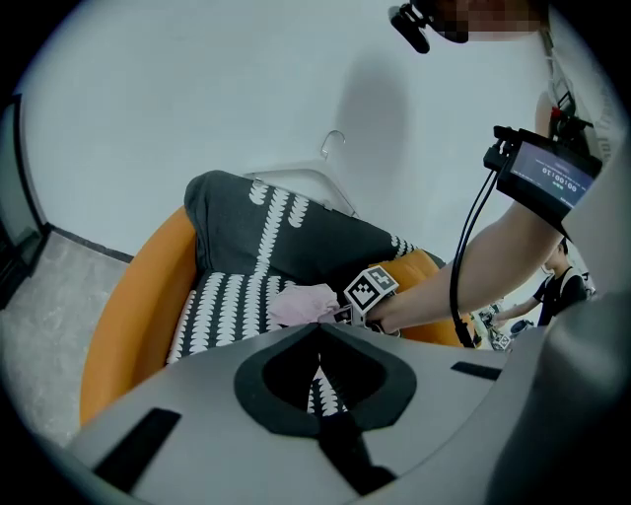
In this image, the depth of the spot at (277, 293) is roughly 51 centimeters.
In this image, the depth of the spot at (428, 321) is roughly 21 centimeters.
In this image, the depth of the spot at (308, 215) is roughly 48 centimeters.
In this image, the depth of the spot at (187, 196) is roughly 34 centimeters.
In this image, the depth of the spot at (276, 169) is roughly 40 centimeters.
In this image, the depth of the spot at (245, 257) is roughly 47 centimeters.
